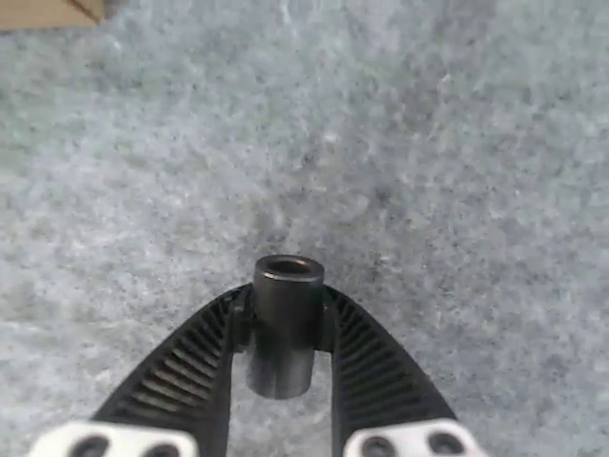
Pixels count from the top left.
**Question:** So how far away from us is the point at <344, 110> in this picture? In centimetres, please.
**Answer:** 12.4 centimeters

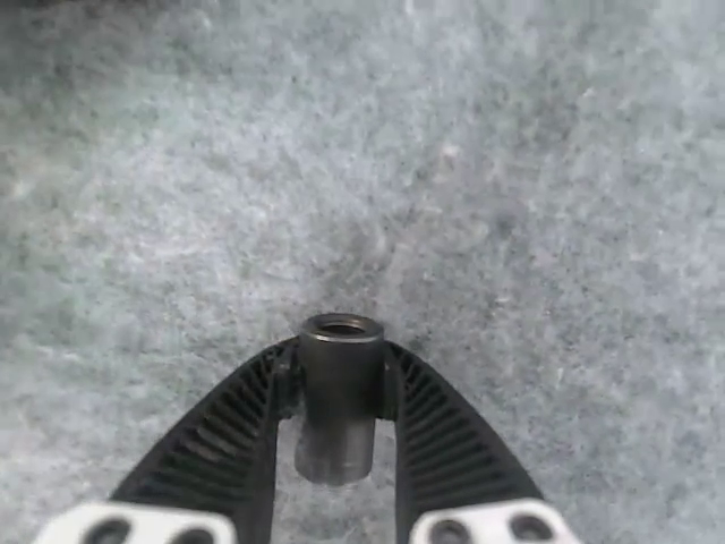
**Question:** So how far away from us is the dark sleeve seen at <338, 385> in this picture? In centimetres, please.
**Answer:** 11.1 centimeters

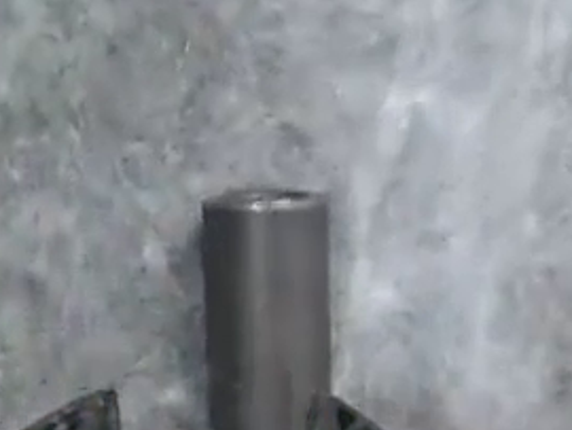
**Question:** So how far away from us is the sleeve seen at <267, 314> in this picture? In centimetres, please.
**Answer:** 14.2 centimeters

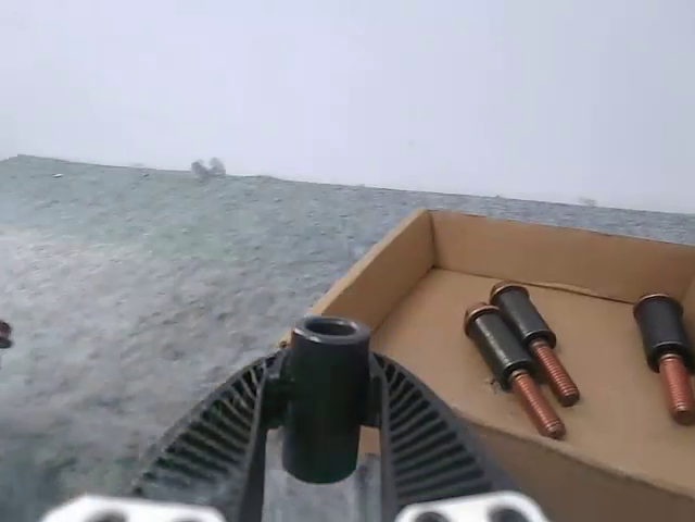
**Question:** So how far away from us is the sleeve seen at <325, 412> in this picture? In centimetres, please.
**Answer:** 11.2 centimeters

